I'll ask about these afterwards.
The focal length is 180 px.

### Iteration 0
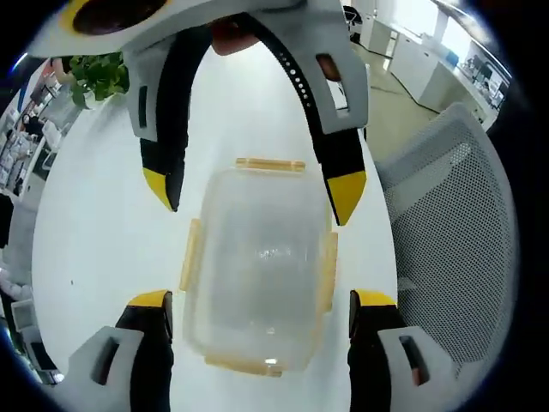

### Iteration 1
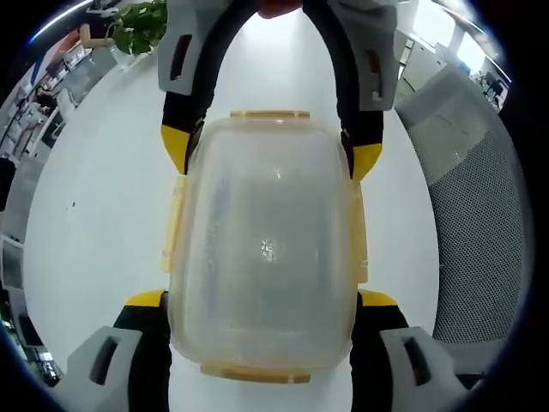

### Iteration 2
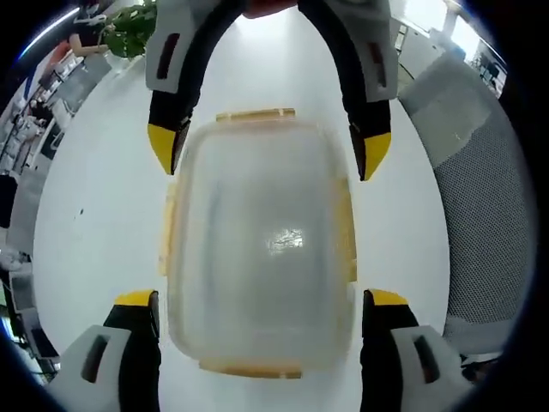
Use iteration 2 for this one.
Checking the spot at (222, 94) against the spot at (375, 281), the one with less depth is the spot at (375, 281).
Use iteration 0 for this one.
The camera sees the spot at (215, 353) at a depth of 158 millimetres.
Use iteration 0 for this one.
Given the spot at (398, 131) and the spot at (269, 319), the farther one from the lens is the spot at (398, 131).
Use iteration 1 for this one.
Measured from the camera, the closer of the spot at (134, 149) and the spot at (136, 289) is the spot at (136, 289).
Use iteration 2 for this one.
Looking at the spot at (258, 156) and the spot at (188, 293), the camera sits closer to the spot at (188, 293).
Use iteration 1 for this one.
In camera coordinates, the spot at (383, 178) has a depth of 181 millimetres.
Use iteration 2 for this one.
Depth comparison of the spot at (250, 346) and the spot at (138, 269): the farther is the spot at (138, 269).
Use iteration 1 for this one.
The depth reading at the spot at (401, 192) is 174 millimetres.
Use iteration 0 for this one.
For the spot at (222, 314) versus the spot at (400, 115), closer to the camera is the spot at (222, 314).
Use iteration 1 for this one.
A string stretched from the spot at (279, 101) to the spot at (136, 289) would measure 301 millimetres.
